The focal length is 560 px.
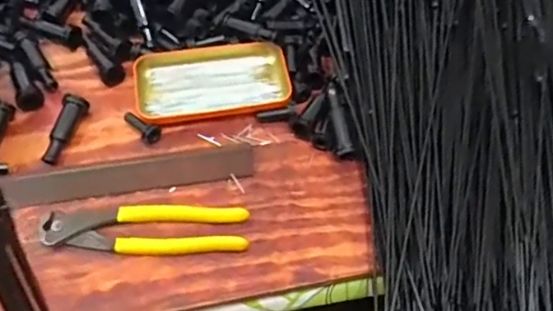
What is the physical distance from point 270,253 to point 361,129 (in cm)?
14.1

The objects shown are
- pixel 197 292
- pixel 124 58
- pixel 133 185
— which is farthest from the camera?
pixel 124 58

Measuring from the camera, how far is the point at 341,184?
50.8 cm

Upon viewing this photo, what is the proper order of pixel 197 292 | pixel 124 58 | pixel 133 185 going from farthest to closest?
1. pixel 124 58
2. pixel 133 185
3. pixel 197 292

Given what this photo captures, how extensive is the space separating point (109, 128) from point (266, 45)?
0.577 feet

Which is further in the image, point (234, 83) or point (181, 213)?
point (234, 83)

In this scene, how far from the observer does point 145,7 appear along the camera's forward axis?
0.570 m

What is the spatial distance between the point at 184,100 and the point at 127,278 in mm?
178

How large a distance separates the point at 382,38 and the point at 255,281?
0.264 meters

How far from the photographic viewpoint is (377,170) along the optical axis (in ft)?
1.591

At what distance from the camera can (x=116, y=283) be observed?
0.451 m

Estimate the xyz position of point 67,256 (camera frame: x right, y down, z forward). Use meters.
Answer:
(-0.170, 0.082, 0.460)

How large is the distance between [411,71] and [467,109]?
0.063 meters

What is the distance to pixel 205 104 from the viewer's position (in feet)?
1.783

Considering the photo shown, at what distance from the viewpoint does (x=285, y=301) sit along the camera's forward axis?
475mm

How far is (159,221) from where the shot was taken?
1.554 feet

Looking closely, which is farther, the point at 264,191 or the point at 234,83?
the point at 234,83

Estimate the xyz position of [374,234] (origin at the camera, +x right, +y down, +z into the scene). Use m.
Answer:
(0.082, 0.066, 0.475)

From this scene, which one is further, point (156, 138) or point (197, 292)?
point (156, 138)

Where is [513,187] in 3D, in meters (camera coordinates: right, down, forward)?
(0.200, 0.027, 0.476)

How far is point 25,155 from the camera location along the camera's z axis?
516 millimetres

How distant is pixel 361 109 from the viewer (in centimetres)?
52.2

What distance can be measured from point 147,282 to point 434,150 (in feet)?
0.867
